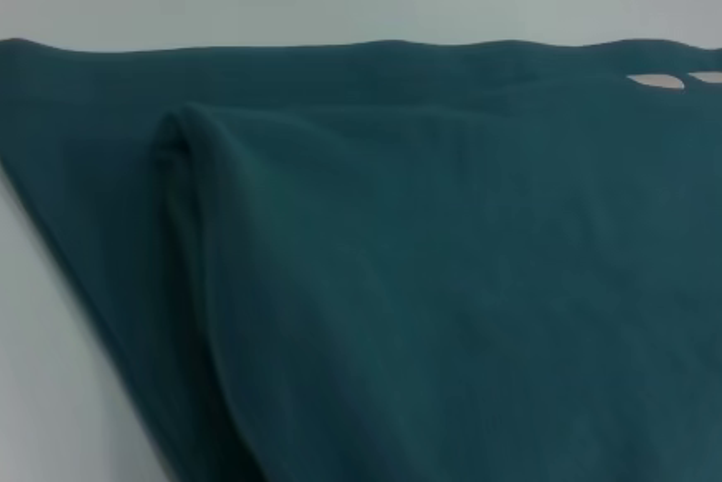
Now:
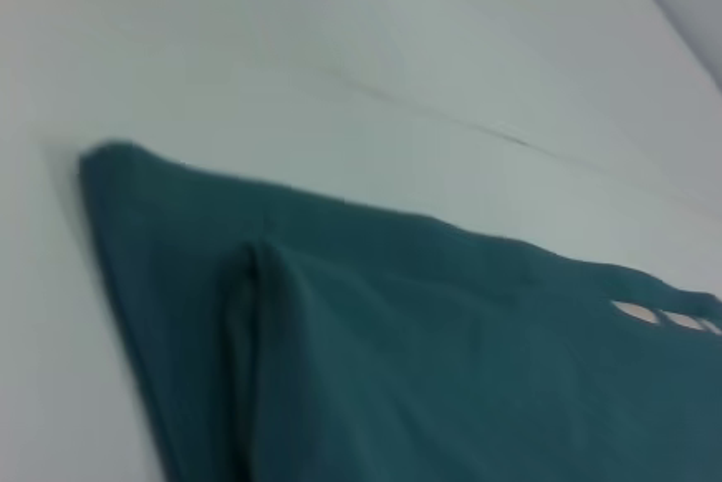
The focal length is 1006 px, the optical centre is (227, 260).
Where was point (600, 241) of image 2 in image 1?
[603, 18]
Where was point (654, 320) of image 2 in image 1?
[680, 85]
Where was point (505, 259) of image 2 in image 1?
[492, 63]
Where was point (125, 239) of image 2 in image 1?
[30, 146]
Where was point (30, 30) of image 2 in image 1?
out of view
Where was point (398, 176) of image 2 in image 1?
[351, 6]
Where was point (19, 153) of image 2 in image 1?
out of view
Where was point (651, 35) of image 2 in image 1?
out of view
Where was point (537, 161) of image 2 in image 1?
out of view
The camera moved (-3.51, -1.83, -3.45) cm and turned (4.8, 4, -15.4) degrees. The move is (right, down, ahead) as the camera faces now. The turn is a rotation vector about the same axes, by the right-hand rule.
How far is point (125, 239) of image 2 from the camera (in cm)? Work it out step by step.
In image 1: (30, 146)
Lens distortion: small
With the camera's turn undone = (30, 146) rotated by (-4.8, -4, 15.4) degrees = (-15, 171)
Disparity in x = -15 - 125 = -140 px
Pixels from centre = -15 - 227 = -242 px
Depth = (focal length * move right - pixels from centre * move ahead) / disparity = (1006 * (-3.51) - (-242) * (-3.45)) / (-140) = (-3531.06 - 834.9) / (-140) = -4365.96 / (-140) = 31.2 cm
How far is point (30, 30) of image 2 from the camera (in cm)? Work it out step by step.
In image 1: out of view, so can't triangulate
Depth: about 36.2 cm
